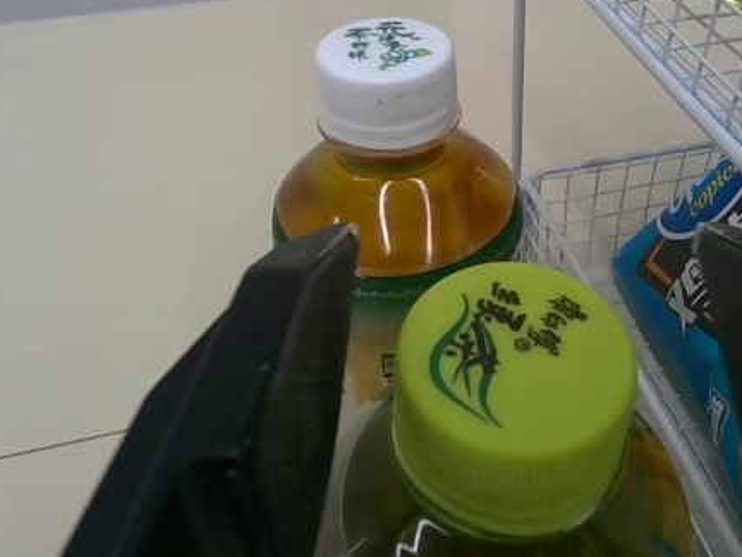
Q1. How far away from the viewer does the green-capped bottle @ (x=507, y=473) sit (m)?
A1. 0.070 metres

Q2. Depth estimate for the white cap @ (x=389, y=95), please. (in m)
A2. 0.134 metres

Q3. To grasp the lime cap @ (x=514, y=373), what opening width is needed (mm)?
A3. 26 millimetres

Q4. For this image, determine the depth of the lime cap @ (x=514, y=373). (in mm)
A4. 76 millimetres

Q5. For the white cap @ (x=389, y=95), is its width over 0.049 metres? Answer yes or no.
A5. no

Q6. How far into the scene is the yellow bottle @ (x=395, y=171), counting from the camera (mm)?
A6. 148 millimetres

